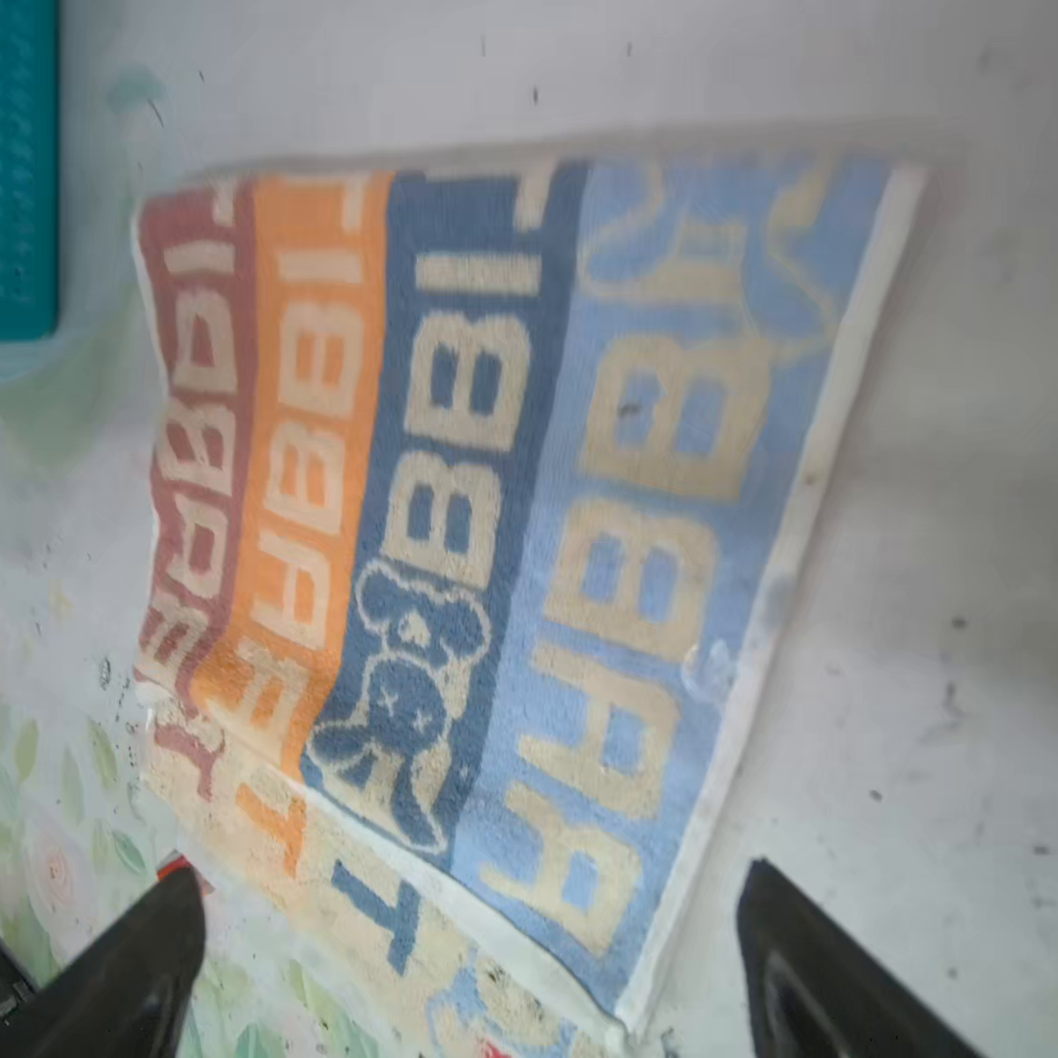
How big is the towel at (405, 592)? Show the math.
Physical span ≈ 27.4 cm
Opposite edges: (300, 927), (542, 159)
Span in the image = √((542 - 300)² + (927 - 159)²) = 805 px
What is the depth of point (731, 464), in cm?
14.1
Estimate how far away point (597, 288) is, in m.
0.15
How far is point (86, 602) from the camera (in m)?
0.33
